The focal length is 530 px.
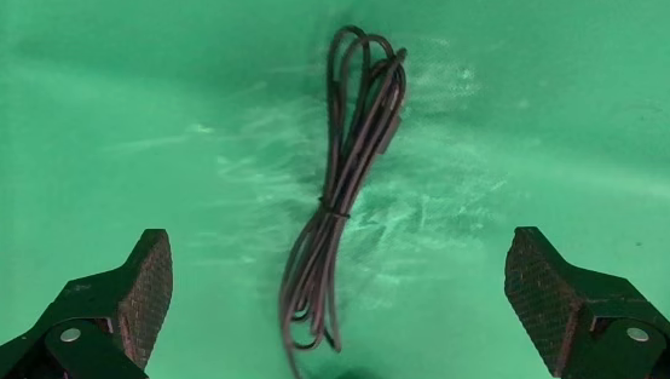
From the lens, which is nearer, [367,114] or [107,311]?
[107,311]

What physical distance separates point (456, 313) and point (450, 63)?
11.4 cm

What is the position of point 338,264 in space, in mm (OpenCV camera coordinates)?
(1, 34, 239)

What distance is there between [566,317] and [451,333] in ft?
0.47

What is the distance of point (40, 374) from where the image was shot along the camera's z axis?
92 millimetres

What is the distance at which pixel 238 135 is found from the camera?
22.2 cm

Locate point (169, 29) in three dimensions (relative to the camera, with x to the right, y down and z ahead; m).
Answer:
(-0.065, -0.063, 0.208)

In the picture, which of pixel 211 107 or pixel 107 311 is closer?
pixel 107 311

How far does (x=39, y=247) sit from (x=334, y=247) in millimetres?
131

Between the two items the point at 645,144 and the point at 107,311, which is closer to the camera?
the point at 107,311

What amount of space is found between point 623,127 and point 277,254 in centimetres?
16.2

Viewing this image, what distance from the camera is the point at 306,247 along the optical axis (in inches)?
9.14

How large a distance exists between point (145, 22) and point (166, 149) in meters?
0.05

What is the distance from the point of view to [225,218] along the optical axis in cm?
22.9

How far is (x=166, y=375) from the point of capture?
0.25 metres

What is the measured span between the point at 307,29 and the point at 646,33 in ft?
0.46

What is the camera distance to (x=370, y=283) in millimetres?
243

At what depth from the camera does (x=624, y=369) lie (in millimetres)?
90

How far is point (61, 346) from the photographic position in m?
0.09

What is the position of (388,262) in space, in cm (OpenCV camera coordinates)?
(2.4, 3.3, 24.1)

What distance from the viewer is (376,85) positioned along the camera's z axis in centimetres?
21.8
